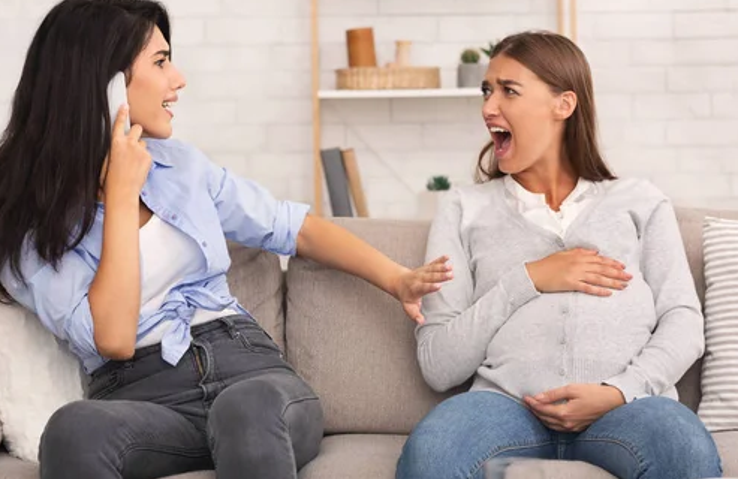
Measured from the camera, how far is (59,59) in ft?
7.65

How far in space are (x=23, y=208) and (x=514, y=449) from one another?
3.12ft

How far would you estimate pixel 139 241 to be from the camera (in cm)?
230

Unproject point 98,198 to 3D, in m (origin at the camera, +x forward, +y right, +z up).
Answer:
(2.32, -0.49, 0.07)

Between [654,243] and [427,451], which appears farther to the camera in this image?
[654,243]

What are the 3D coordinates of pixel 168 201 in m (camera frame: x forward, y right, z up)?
(2.36, -0.37, 0.07)

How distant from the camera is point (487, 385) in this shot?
2.35m

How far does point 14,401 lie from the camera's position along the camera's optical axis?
7.68 feet

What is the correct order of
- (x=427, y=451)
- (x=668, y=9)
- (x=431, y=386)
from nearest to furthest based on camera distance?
(x=427, y=451)
(x=431, y=386)
(x=668, y=9)

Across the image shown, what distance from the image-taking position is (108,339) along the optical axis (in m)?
2.17

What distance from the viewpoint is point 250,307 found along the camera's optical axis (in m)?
2.59

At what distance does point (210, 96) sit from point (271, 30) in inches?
12.4

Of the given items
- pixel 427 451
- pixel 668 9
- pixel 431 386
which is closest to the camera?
pixel 427 451

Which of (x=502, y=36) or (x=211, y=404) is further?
(x=502, y=36)

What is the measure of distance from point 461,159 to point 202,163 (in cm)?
218

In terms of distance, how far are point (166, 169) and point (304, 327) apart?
0.43 meters

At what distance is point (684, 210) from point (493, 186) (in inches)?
17.7

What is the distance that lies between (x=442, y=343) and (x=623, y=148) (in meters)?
2.35

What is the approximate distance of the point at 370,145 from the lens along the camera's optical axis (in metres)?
4.54

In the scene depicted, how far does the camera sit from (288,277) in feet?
8.70

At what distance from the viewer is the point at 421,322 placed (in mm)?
2347

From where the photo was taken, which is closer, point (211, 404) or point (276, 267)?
point (211, 404)

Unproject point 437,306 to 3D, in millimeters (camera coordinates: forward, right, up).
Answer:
(2407, 129, -124)
